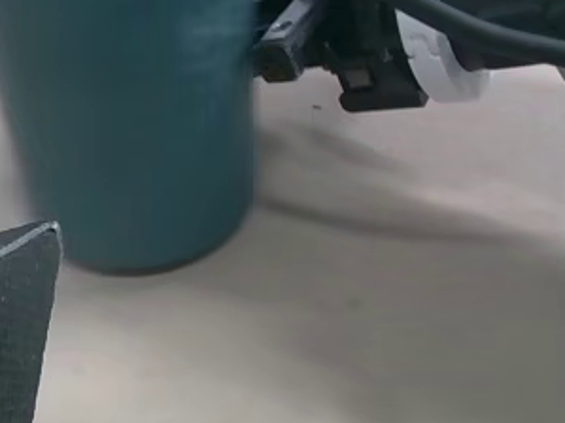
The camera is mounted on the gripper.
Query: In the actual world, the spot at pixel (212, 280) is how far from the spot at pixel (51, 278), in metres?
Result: 0.118
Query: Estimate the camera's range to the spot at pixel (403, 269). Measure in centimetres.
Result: 21.4
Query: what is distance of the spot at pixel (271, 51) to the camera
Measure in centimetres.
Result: 19.9
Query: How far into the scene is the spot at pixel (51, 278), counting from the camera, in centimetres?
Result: 9.4
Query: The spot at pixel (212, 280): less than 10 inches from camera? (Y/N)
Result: Y.
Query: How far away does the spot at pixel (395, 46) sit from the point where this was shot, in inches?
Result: 8.1
